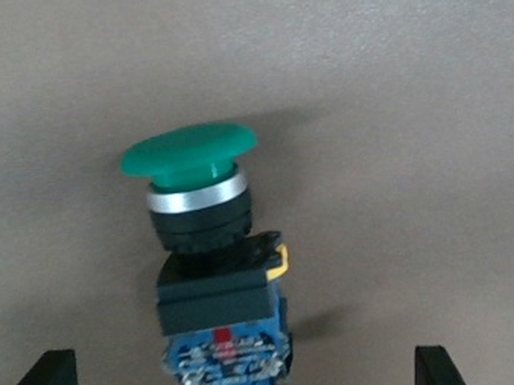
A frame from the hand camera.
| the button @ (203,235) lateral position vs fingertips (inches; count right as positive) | -0.5 |
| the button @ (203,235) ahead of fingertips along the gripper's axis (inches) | 0.4 |
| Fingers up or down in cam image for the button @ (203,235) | up |
